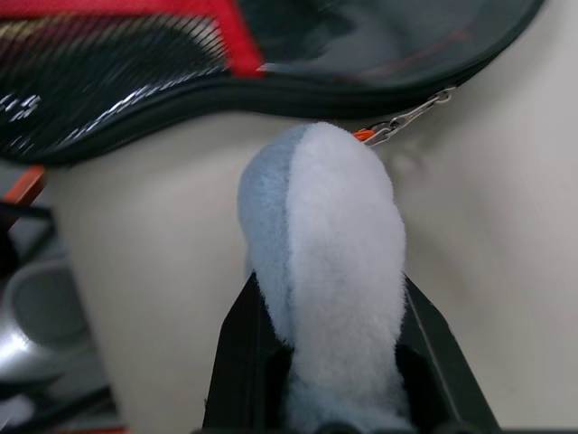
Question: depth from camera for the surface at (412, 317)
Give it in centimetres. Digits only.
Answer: 6.5

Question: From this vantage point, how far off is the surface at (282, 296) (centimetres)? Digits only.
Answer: 6.2

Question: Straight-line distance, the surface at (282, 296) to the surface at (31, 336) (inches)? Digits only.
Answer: 12.3

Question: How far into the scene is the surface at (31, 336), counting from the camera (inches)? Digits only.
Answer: 11.2

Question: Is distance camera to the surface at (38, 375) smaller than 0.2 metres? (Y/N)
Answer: N.

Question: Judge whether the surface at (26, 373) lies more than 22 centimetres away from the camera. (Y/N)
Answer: Y.

